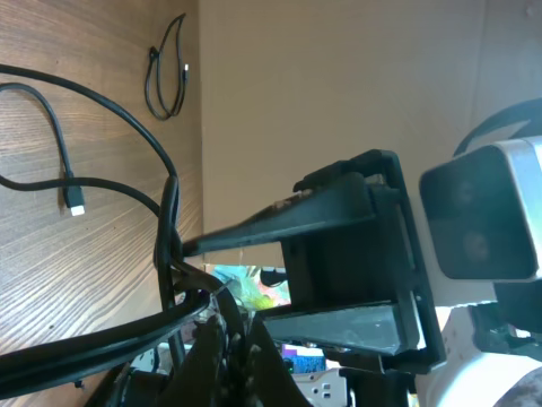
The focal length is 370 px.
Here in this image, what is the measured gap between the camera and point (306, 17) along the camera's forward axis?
0.863 m

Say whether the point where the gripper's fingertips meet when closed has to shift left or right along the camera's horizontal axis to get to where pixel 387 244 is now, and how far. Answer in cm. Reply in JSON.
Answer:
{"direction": "right", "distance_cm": 5.9}

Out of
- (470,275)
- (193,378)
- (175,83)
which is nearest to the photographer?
(193,378)

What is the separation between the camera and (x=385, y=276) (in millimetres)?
159

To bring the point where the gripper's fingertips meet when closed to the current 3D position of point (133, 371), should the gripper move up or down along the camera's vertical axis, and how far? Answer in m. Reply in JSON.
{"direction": "down", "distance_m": 0.221}

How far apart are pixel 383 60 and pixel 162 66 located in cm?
50.5

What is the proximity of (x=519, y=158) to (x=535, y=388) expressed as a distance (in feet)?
9.067

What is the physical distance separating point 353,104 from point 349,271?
78.2cm

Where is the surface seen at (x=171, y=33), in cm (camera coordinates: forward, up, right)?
(70.6, 33.6, -19.8)

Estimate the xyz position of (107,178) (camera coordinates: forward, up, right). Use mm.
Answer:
(503, 36, -233)

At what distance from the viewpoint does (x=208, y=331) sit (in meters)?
0.080

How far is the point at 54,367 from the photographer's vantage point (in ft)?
0.245

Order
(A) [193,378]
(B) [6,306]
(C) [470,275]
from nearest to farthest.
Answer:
(A) [193,378]
(C) [470,275]
(B) [6,306]

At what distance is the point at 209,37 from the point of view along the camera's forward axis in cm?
89.6

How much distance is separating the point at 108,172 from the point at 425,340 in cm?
46.6

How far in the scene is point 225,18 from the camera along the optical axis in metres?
0.881

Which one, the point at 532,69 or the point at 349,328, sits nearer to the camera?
the point at 349,328

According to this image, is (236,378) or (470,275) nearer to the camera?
(236,378)

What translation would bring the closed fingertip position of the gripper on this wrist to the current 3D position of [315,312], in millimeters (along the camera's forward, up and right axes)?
(48, -8, 27)

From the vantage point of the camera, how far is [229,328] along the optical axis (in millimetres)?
89

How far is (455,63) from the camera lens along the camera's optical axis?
0.844 meters

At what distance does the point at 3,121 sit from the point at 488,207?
37.9 cm

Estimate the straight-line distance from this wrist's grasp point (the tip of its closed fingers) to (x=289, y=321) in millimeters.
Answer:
46

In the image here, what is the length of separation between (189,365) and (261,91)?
90.6 centimetres

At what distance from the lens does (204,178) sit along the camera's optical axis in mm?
988

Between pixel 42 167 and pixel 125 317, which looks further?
pixel 125 317

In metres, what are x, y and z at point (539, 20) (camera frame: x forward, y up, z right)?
(0.803, 0.376, 0.550)
